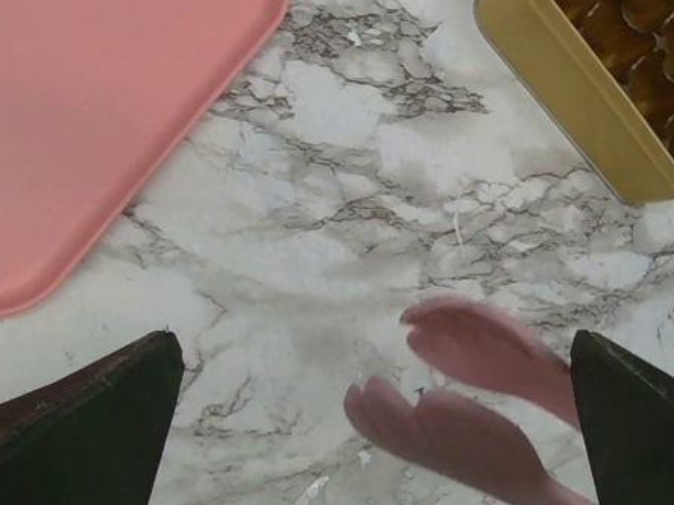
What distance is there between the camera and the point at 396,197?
360 mm

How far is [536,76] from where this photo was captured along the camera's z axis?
1.267 feet

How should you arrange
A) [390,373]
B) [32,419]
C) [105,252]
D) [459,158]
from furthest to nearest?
[459,158], [390,373], [105,252], [32,419]

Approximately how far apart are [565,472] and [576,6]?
0.282 metres

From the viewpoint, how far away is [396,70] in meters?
0.363

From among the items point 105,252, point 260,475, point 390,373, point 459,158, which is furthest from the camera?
point 459,158

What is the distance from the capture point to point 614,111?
368 millimetres

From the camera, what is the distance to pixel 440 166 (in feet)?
1.220

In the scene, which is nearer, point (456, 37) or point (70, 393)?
point (70, 393)

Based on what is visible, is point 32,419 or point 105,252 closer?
point 32,419

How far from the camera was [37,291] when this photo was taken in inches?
11.17

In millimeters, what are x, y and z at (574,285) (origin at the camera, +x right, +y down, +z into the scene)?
(152, 21, 407)

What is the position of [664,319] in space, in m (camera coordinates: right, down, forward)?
(0.230, 0.047, 0.439)

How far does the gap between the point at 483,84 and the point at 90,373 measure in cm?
32.1

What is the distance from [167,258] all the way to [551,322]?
0.233 metres

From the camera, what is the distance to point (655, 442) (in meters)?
0.096

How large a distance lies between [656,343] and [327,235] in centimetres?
25.6

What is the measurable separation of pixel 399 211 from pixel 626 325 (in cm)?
18.7

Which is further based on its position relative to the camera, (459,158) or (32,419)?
(459,158)

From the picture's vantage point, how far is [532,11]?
0.348m

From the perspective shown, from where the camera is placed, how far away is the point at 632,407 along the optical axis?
0.346 feet

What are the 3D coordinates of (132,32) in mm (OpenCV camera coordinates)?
(-91, -99, 307)

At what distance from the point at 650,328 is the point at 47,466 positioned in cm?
42.5
